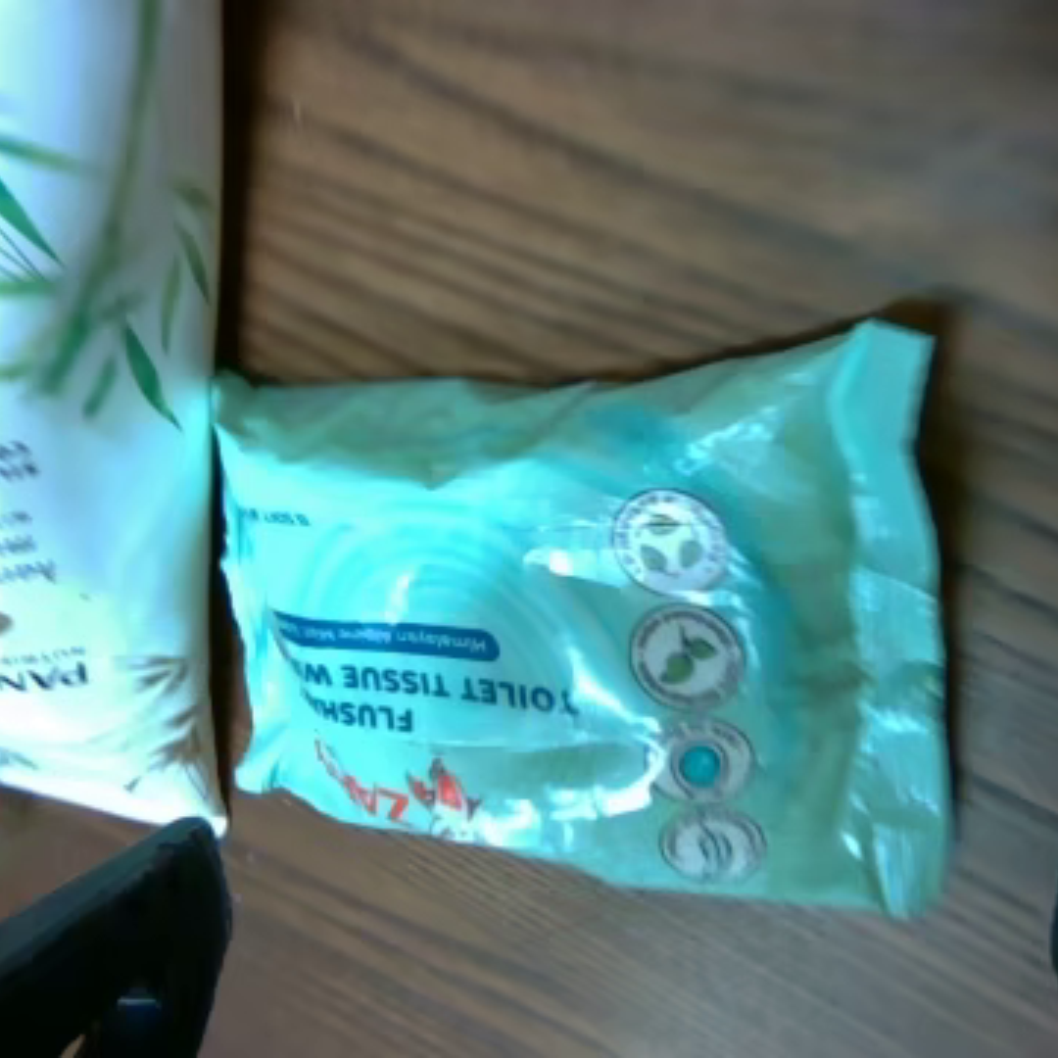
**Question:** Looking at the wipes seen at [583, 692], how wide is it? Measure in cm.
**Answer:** Approx. 7cm

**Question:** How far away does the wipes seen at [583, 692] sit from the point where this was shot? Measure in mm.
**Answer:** Approx. 126mm

